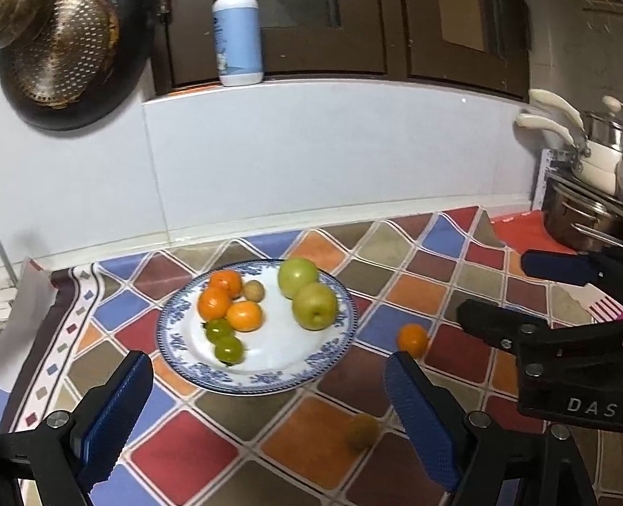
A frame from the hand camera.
Is the camera more than 0.4 m away from the small yellowish fruit at (x=362, y=431)? True or false? -> False
What's the distance from my viewpoint to the blue-and-white plate at (x=189, y=330)? Use metres. Digits only. -> 0.323
Find the distance between the small yellowish fruit at (x=362, y=431) and the blue-and-white plate at (x=189, y=330). Use metres. Digits only. -> 0.213
i need the depth for the loose orange at (x=413, y=339)
Use metres. Digits only. -> 0.287
Which is at a greater distance from the camera, the spot at pixel (x=69, y=445) or the pump bottle at (x=237, y=30)? -> pump bottle at (x=237, y=30)
